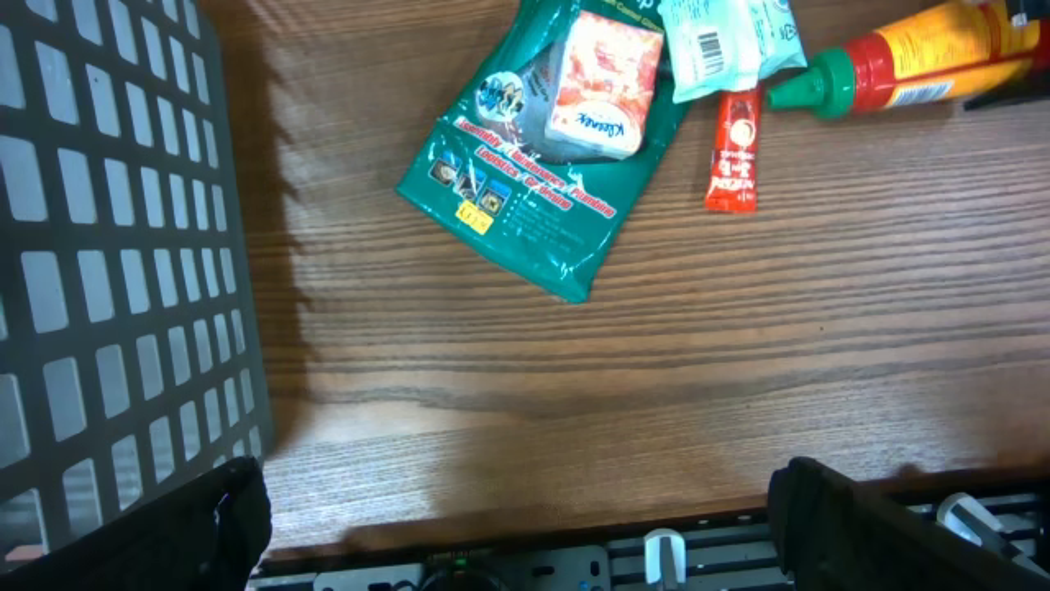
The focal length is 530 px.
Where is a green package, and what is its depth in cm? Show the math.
Position in the image: (534, 164)
Edges: (473, 77), (651, 173)
Span in the image = √((651 - 473)² + (173 - 77)²) = 202 px
Physical span ≈ 12.5 cm
Distance = focal length × physical span / span in the image = 530 × 12.5 / 202 = 32.8 cm
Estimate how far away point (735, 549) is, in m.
0.365
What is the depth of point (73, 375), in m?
0.178
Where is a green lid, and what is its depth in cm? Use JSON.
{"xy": [822, 89], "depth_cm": 31.8}
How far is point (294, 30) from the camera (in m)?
0.343
